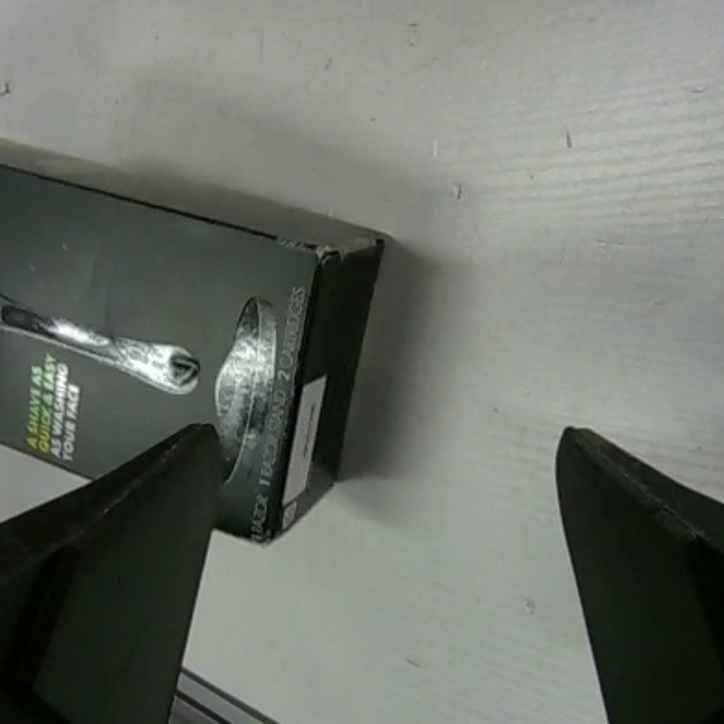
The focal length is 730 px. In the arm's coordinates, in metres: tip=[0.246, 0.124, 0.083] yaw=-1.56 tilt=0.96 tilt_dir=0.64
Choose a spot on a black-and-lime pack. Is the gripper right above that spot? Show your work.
Black-and-lime pack: at (65, 319)
Going straight down, the gripper lands at: (558, 371)
Offset right in the picture ≈ -0.127 m
Offset up in the picture ≈ 0.012 m
Picture right, in the arm's axes = (cos(yaw), sin(yaw)) = (cos(-1.56), sin(-1.56)) = (0.011, -1.000)
Picture up, in the arm's axes = (-sin(yaw), cos(yaw)) = (1.000, 0.011)
Move = offset right · picture right + offset up · picture up = -0.127 · (0.011, -1.000) + 0.012 · (1.000, 0.011) = (0.011, 0.127) m
Goal = tip + move = (0.246, 0.124) + (0.011, 0.127) = (0.257, 0.251) m
Distance to move = √(0.011² + 0.127²) = 0.127 m
Lined up (within 0.02 m)? 0.127 ≥ 0.02, so no
